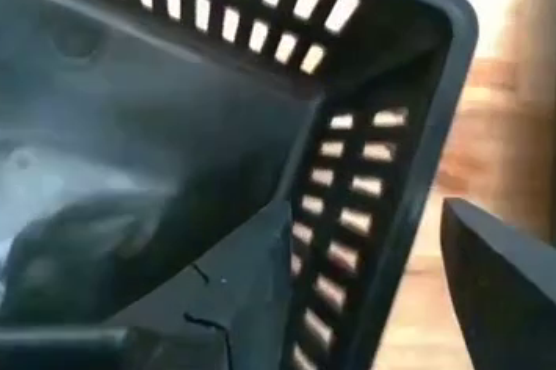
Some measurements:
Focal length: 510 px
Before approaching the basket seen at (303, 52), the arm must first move 1.6 cm left and 3.0 cm up.
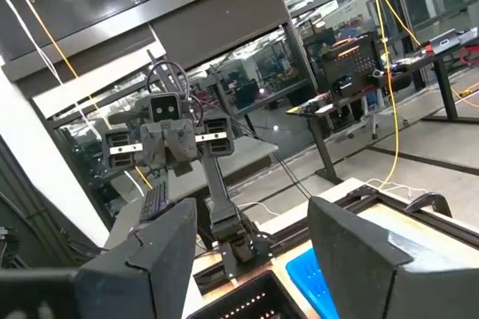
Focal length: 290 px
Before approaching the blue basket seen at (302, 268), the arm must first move 7.5 cm right and 17.6 cm down.
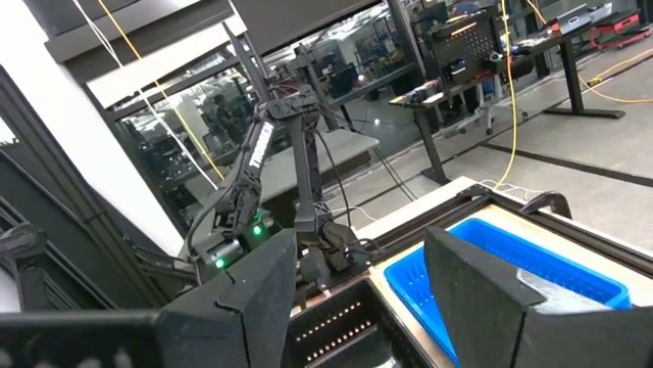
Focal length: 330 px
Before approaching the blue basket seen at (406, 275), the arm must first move 6.4 cm right and 14.8 cm down.
